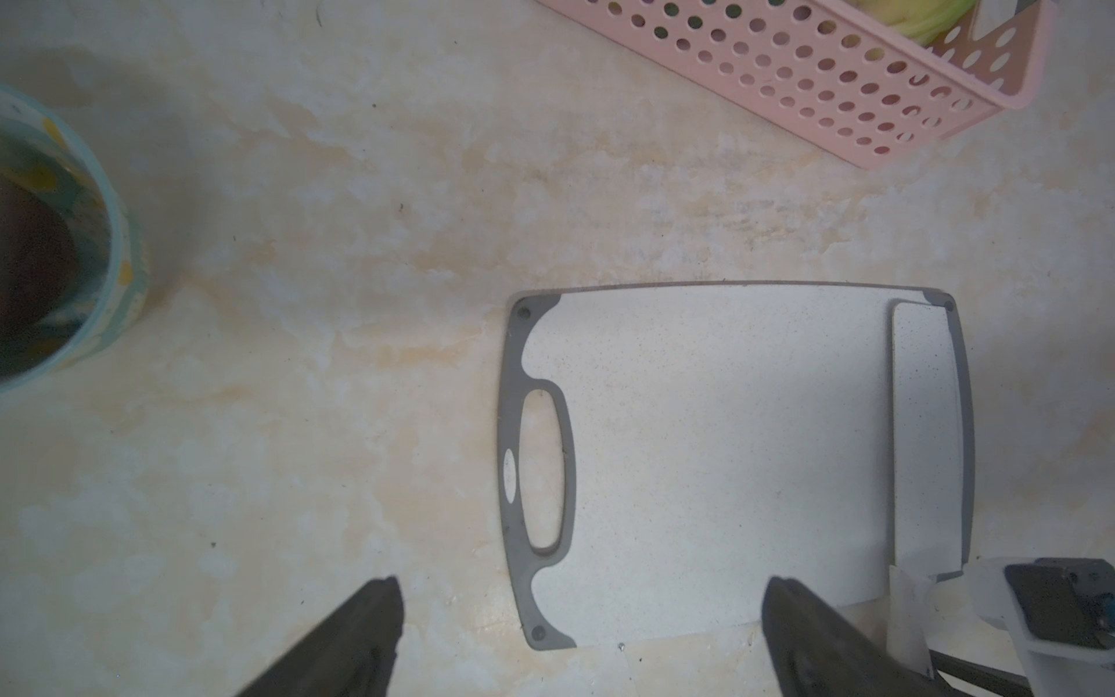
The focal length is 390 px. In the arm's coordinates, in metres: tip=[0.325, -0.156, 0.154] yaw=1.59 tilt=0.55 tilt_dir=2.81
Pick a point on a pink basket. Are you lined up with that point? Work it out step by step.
Pink basket: at (803, 61)
Going straight down, the gripper lands at: (517, 462)
Error right in the picture ~ 0.150 m
Error up in the picture ~ 0.205 m
Picture right, in the arm's axes = (cos(yaw), sin(yaw)) = (cos(1.59), sin(1.59)) = (-0.019, 1.000)
Picture up, in the arm's axes = (-sin(yaw), cos(yaw)) = (-1.000, -0.019)
Move = error right * picture right + error up * picture up = 0.150 * (-0.019, 1.000) + 0.205 * (-1.000, -0.019) = (-0.208, 0.146) m
New position = tip + move = (0.325, -0.156) + (-0.208, 0.146) = (0.117, -0.010) m
Length of the move = sqrt((-0.208)**2 + 0.146**2) = 0.254 m
Lined up (within 0.02 m)? 0.254 >= 0.02, so no
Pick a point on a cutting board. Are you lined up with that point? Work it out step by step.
Cutting board: at (722, 390)
Going straight down, the gripper lands at: (517, 462)
Error right in the picture ~ 0.132 m
Error up in the picture ~ 0.037 m
Picture right, in the arm's axes = (cos(yaw), sin(yaw)) = (cos(1.59), sin(1.59)) = (-0.019, 1.000)
Picture up, in the arm's axes = (-sin(yaw), cos(yaw)) = (-1.000, -0.019)
Move = error right * picture right + error up * picture up = 0.132 * (-0.019, 1.000) + 0.037 * (-1.000, -0.019) = (-0.040, 0.131) m
New position = tip + move = (0.325, -0.156) + (-0.040, 0.131) = (0.285, -0.025) m
Length of the move = sqrt((-0.040)**2 + 0.131**2) = 0.137 m
Lined up (within 0.02 m)? 0.137 >= 0.02, so no
